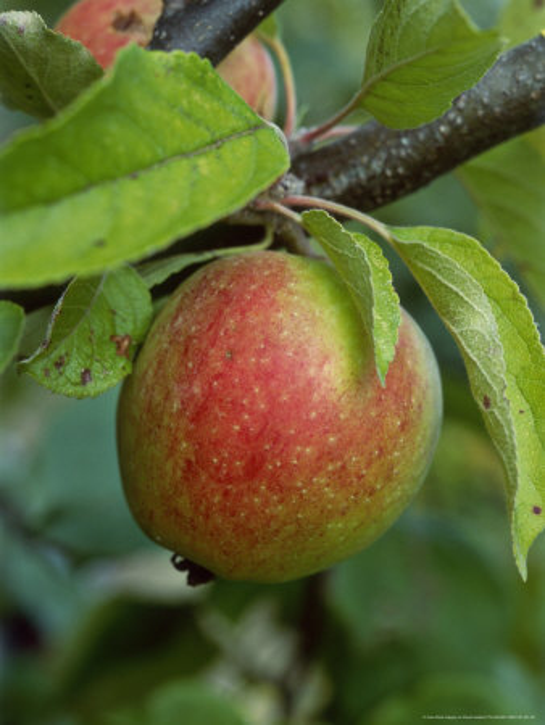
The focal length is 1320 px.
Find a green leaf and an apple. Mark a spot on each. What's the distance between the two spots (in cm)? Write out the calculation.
Green leaf: pixel (361, 282), depth ≈ 27.4 cm
Apple: pixel (273, 422), depth ≈ 28.9 cm
Difference in the image plane ≈ 3.5 cm
Depth difference = 28.9 - 27.4 = 1.5 cm
Distance = √(difference in the image plane² + depth difference²) = √(3.5² + 1.5²) = 3.8 cm
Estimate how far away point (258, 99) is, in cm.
35.2
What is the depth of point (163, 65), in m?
0.250
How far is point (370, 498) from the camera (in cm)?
30.2
